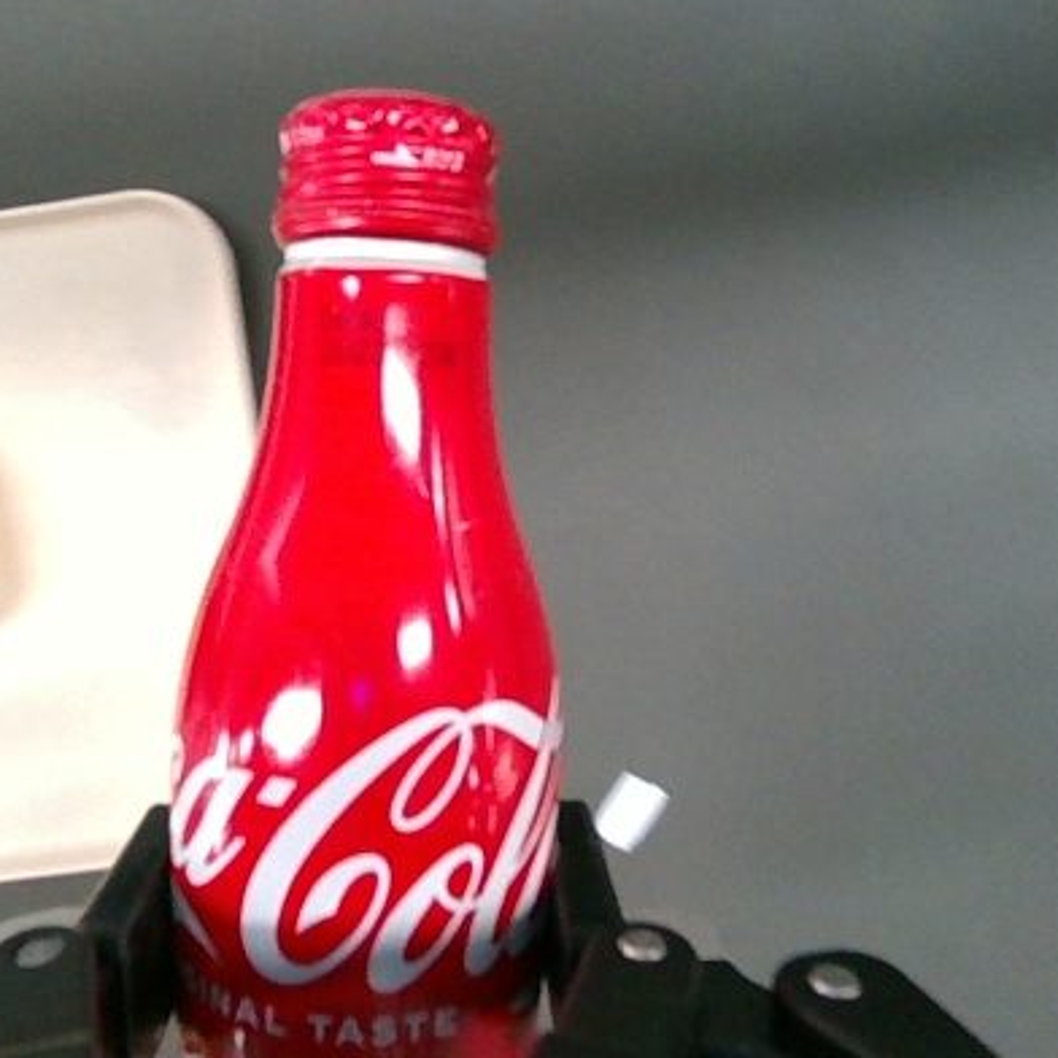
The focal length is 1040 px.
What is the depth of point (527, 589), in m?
0.12
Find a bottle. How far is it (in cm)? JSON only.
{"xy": [368, 738], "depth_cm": 11.2}
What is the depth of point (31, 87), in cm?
41.2
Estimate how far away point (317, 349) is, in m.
0.12
